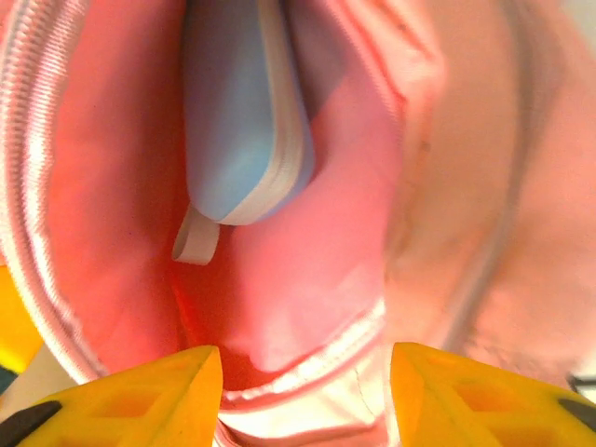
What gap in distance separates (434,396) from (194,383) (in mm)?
46

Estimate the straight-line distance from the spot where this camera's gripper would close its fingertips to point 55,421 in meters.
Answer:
0.054

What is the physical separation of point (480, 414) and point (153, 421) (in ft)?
0.173

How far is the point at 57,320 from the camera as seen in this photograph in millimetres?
115

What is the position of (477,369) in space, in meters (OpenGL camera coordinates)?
(0.036, -0.029, -0.074)

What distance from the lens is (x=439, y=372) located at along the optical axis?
7.3 centimetres

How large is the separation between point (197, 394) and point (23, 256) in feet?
0.234

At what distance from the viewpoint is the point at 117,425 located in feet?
0.191

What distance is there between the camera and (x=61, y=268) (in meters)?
0.116

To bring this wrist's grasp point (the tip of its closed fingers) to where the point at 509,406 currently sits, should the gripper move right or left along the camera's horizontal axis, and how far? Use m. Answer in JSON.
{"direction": "right", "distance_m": 0.036}

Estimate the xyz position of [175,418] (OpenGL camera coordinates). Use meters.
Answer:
(-0.021, -0.033, -0.064)

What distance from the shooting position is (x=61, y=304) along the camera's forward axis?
116mm

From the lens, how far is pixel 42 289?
111mm

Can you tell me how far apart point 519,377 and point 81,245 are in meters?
0.131

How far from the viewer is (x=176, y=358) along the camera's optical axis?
0.270 feet

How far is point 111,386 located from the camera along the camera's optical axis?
0.070m

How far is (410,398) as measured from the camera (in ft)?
0.257

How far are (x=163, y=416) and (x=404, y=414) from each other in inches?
2.08

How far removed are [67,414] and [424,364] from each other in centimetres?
6.7

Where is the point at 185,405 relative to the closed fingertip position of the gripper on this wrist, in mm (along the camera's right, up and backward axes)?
(-23, 1, 24)

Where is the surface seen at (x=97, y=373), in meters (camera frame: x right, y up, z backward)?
(-0.069, -0.050, -0.125)
